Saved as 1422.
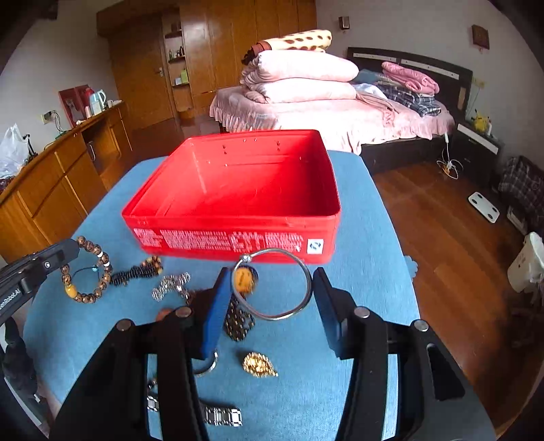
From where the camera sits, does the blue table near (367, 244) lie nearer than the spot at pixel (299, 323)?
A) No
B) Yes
A)
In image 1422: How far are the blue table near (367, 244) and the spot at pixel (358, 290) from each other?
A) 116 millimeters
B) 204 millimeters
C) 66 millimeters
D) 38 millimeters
C)
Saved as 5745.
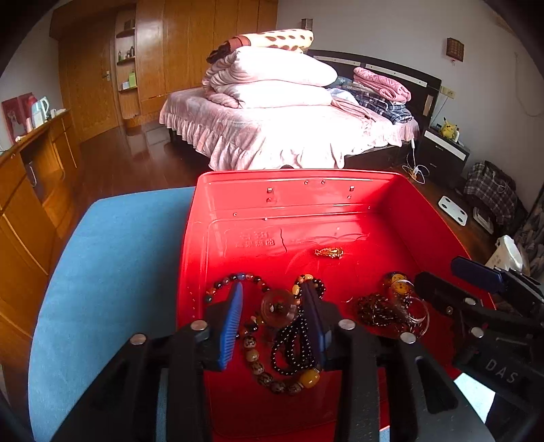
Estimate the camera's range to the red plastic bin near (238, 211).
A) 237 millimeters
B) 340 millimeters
A)
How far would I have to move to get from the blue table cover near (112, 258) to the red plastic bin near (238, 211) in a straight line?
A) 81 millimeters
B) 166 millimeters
B)
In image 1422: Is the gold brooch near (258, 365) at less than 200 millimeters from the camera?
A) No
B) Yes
B)
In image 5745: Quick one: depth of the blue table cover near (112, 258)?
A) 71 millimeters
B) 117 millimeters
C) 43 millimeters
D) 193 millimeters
D)
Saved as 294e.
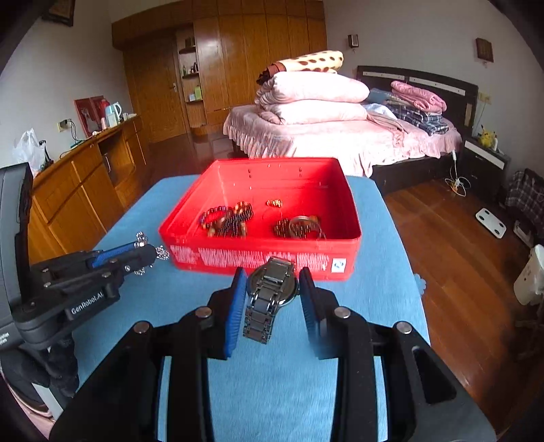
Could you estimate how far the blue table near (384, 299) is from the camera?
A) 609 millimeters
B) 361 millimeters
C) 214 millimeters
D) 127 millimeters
C)
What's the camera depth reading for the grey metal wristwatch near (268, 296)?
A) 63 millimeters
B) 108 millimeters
B)
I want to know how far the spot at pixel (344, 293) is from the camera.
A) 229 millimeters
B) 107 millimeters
A)
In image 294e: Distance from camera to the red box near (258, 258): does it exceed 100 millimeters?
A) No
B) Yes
B)
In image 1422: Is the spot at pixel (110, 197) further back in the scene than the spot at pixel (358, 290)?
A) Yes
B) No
A)
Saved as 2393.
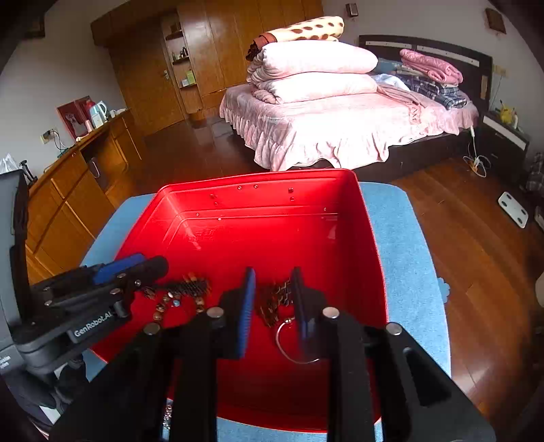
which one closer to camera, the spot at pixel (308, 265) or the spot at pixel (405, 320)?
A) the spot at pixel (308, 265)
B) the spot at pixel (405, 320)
B)
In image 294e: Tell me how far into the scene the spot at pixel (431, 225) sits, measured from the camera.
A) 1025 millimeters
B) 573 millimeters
A)
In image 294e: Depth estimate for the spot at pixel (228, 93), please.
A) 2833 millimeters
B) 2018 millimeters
A)
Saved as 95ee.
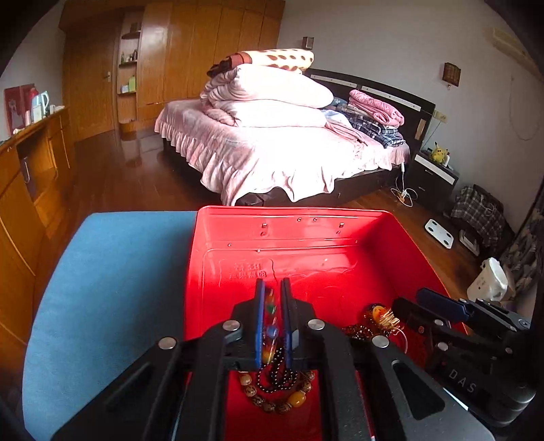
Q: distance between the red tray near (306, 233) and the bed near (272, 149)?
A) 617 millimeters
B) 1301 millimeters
A)
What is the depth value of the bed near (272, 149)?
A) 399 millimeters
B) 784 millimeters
B)
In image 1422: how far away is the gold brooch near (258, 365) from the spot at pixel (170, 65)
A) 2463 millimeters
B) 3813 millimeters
B)
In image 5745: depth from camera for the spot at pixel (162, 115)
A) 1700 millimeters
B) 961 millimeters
A)
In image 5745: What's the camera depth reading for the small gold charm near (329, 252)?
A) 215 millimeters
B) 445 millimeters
A)
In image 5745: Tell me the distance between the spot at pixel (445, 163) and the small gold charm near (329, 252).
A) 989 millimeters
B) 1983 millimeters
B)
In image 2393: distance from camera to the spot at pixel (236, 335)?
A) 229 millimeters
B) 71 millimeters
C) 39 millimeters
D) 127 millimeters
B)
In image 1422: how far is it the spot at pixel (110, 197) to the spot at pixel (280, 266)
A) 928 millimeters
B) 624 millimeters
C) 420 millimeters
C)
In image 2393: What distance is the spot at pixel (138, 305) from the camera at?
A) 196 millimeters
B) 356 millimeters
A)
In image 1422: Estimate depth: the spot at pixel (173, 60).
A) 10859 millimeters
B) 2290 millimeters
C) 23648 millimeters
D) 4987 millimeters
B)
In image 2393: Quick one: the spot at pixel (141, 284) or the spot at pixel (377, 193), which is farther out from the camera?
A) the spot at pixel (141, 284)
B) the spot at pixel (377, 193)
B)
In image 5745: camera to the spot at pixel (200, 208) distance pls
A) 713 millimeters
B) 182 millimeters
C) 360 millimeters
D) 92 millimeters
B)
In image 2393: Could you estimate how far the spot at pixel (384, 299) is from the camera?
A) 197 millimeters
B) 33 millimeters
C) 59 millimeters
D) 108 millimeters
D)
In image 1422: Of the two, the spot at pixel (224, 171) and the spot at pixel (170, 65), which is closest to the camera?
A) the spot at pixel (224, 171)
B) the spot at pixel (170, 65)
A)
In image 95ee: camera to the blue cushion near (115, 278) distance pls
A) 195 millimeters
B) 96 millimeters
A)
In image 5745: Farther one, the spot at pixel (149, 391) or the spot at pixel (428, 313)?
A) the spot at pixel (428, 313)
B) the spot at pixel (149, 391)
A)
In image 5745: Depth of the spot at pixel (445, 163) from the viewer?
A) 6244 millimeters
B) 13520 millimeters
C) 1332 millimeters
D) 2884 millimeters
C)
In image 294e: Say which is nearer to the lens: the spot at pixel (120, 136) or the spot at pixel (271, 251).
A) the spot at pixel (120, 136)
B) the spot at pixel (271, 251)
B)
